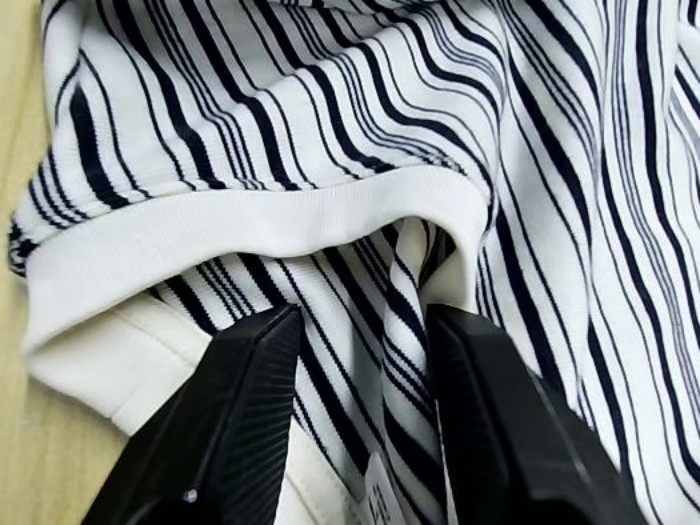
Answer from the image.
Operator: the depth at pixel (x=696, y=415) (mm)?
Robot: roughly 107 mm
Operator: the depth at pixel (x=59, y=187) (mm)?
Robot: roughly 105 mm
Operator: the depth at pixel (x=278, y=481) (mm)?
Robot: roughly 80 mm
Operator: the depth at pixel (x=480, y=267) (mm)?
Robot: roughly 104 mm
Operator: the depth at pixel (x=472, y=409) (mm)?
Robot: roughly 63 mm
Operator: the depth at pixel (x=140, y=76) (mm)?
Robot: roughly 119 mm
Operator: What's the z-distance of pixel (x=60, y=119) from the camera (mm)?
Robot: roughly 113 mm
